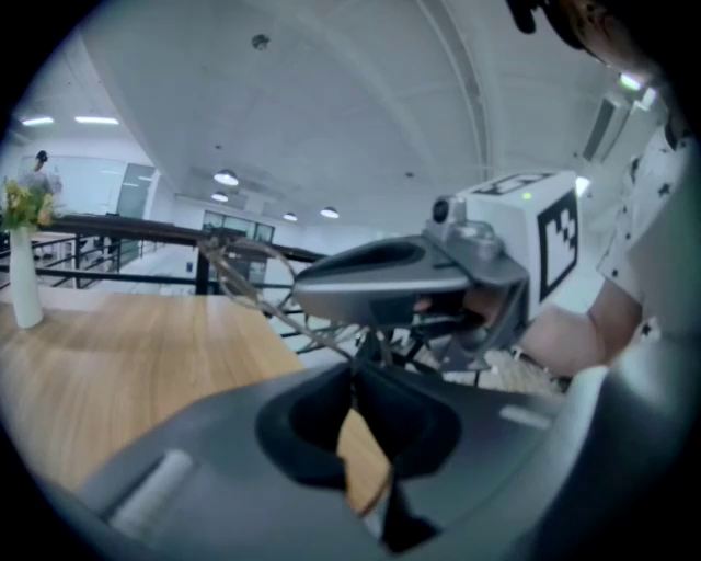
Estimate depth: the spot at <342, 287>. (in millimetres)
That's 104 millimetres.
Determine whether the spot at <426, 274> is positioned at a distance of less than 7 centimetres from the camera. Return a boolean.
false
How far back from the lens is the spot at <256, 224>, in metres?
Around 5.784 metres.
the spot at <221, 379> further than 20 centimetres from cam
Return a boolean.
true
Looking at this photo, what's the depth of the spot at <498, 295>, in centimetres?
The depth is 8.7 centimetres.
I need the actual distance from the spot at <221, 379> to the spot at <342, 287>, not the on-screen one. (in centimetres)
About 34.1 centimetres apart.
